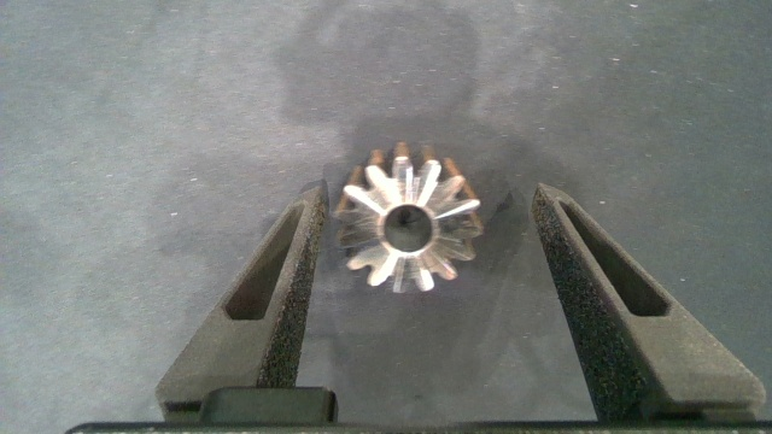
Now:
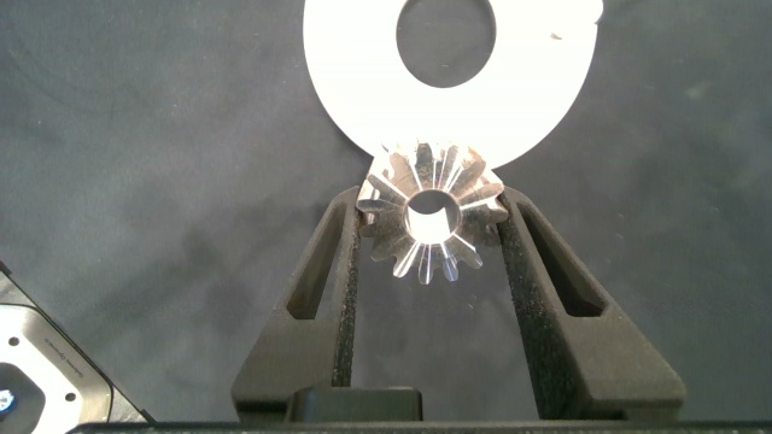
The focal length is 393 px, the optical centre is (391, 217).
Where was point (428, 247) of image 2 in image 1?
moved
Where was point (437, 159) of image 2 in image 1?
moved
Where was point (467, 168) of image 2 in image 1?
moved
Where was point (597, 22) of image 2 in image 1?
out of view
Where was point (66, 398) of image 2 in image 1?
out of view
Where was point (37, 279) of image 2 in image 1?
out of view
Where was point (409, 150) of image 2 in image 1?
moved
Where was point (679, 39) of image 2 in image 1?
out of view
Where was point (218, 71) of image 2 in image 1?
out of view
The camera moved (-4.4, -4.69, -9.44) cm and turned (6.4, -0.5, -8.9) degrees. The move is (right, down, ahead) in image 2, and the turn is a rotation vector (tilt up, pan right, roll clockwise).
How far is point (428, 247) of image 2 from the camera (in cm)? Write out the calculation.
Match in image 1: it moved, so can't triangulate
Estimated depth ≈ 11.0 cm
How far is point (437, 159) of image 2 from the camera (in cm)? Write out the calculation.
Match in image 1: it moved, so can't triangulate
Estimated depth ≈ 10.4 cm
